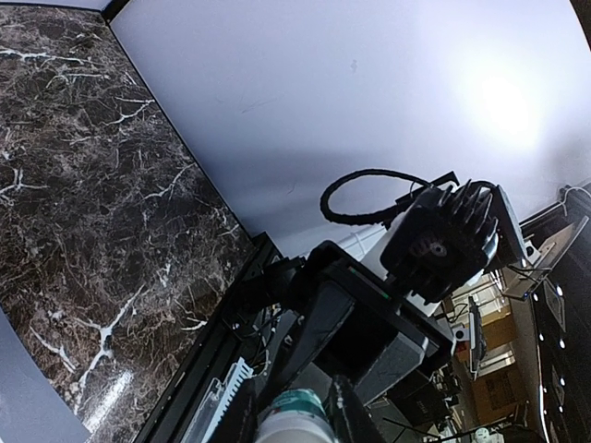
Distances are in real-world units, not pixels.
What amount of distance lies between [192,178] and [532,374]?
598.1 centimetres

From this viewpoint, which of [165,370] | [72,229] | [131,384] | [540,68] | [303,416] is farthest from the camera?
[540,68]

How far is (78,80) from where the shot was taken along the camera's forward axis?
445mm

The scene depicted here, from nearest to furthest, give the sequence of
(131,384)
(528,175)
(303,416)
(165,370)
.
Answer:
(303,416)
(131,384)
(165,370)
(528,175)

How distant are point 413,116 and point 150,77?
63.3 cm

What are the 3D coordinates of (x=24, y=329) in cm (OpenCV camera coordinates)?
(-28.2, 11.5, 24.4)

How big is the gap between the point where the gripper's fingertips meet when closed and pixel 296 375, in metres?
0.04

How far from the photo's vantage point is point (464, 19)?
48.6 centimetres

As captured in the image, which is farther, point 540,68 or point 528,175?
point 528,175

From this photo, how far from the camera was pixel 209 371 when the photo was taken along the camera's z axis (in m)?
0.44

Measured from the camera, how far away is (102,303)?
34.8 centimetres

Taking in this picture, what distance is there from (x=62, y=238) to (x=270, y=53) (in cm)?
53.6

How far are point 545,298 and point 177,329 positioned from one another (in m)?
6.01

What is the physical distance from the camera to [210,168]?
0.76m

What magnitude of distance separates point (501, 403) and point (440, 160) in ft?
18.77

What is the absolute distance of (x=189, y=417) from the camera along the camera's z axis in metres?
0.37

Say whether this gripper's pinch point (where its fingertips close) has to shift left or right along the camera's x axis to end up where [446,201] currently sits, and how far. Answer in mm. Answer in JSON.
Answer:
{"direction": "right", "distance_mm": 55}

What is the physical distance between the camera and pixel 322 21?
56.2 centimetres

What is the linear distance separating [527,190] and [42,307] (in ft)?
2.97

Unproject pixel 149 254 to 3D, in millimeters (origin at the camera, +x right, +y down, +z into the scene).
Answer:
(-212, 48, 453)

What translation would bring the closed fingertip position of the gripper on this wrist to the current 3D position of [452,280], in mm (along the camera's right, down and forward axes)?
(66, -30, 25)

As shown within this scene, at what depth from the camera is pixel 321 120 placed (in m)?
0.65

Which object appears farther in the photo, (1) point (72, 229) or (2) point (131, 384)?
(1) point (72, 229)

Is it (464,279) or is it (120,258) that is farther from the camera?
(120,258)

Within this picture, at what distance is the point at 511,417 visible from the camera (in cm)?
190.7

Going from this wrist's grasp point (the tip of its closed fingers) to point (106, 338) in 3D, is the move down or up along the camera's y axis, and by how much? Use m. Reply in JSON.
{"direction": "down", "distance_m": 0.089}

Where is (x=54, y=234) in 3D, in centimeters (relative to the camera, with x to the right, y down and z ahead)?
(-29.4, 1.5, 32.4)
